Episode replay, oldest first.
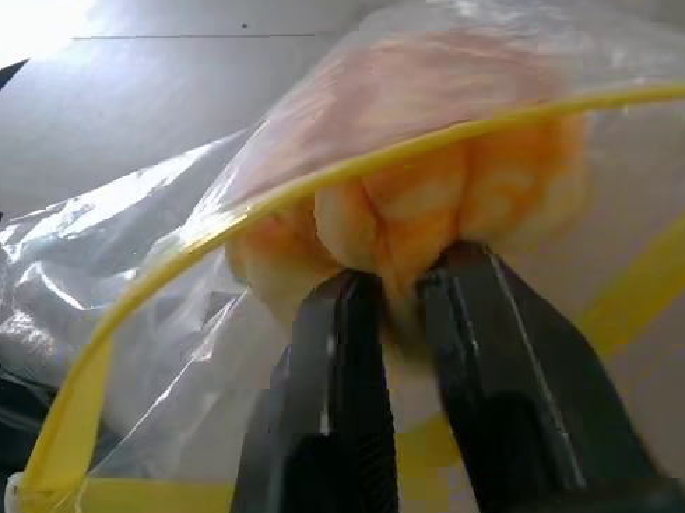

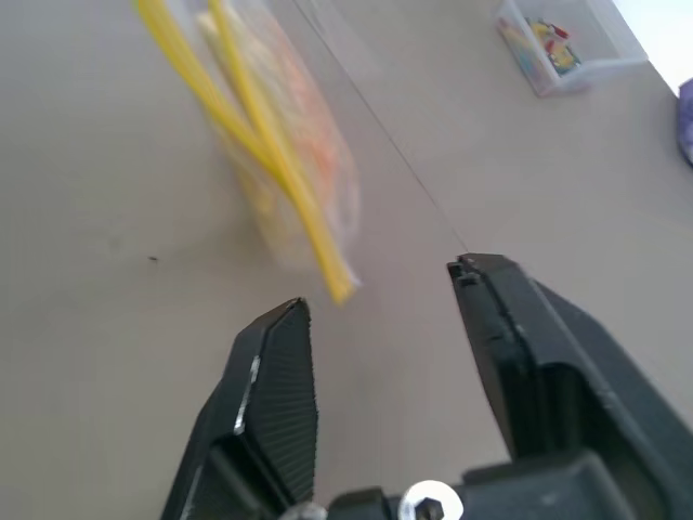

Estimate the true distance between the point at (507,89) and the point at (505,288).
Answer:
38.8cm
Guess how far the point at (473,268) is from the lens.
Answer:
The camera is 8.1cm from the point at (473,268).
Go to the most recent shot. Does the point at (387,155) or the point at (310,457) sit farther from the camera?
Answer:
The point at (387,155) is deeper.
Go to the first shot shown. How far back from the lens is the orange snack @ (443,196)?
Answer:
It's roughly 8.2cm from the lens.
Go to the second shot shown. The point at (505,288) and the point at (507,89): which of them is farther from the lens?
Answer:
The point at (507,89) is the more distant one.
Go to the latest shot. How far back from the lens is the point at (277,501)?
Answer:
Around 6.8cm.
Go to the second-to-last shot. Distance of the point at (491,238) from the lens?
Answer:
Its depth is about 8.8cm.
